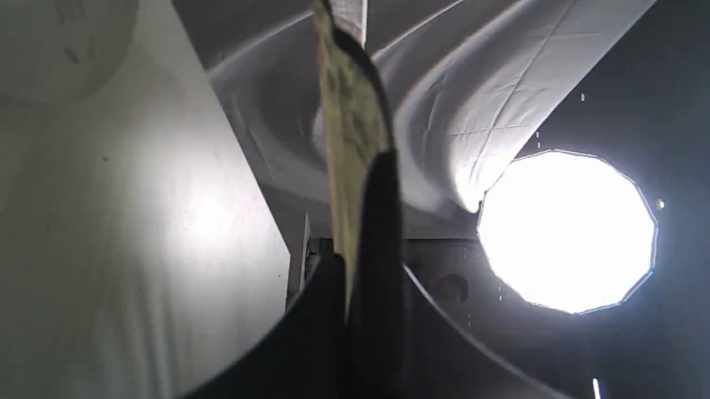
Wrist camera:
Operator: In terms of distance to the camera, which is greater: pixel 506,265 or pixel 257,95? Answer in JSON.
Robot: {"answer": "pixel 506,265"}
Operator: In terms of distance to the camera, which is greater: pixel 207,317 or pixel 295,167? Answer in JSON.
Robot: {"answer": "pixel 295,167"}
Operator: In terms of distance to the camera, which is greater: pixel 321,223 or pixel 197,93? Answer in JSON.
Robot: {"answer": "pixel 321,223"}
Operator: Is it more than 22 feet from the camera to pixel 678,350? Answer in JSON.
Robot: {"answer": false}
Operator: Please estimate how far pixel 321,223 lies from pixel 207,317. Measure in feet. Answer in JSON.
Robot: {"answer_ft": 7.4}
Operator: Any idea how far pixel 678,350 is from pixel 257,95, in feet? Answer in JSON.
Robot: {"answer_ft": 11.8}
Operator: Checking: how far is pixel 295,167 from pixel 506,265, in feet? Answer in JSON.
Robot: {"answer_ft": 4.3}
